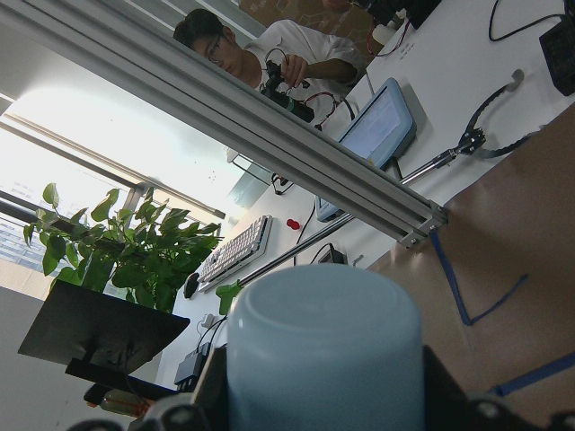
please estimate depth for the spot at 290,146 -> 46.9 cm
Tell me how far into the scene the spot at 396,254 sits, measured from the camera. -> 60.4 cm
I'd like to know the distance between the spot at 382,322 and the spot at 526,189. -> 43.2 cm
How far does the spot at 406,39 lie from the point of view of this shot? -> 114.5 cm
